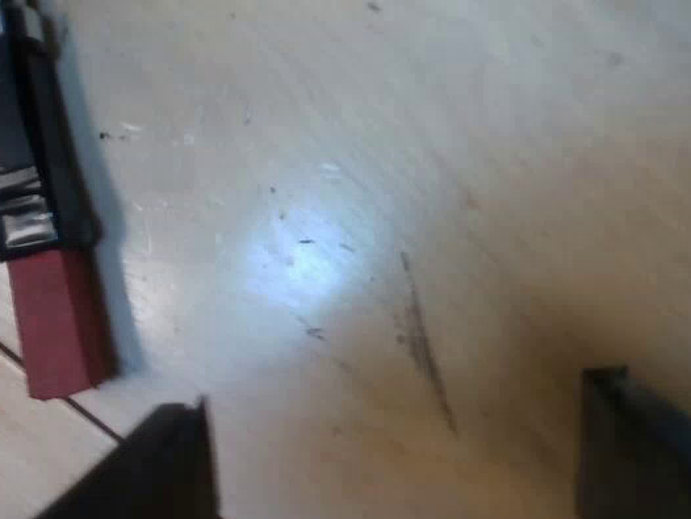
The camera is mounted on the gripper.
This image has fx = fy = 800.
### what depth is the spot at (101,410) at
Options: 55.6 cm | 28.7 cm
28.7 cm

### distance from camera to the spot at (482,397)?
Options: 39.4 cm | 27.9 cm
27.9 cm

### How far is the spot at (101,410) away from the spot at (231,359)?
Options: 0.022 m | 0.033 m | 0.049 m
0.049 m

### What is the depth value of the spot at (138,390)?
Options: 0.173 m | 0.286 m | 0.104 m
0.286 m

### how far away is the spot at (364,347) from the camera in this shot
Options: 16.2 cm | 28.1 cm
28.1 cm

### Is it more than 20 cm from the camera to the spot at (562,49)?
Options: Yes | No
Yes

